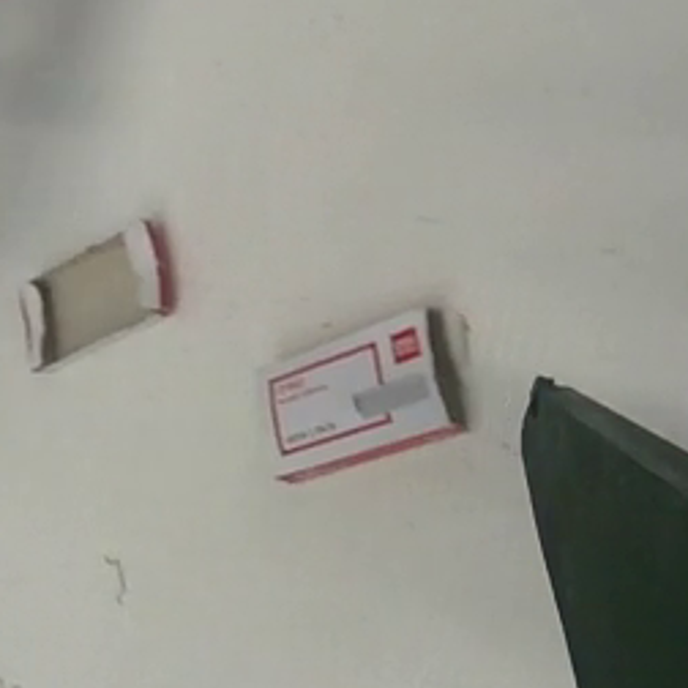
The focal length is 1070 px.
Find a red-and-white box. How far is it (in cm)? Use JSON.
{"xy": [375, 391], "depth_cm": 33.1}
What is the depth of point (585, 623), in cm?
12.6
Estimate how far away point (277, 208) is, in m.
0.382
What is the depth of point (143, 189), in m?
0.425
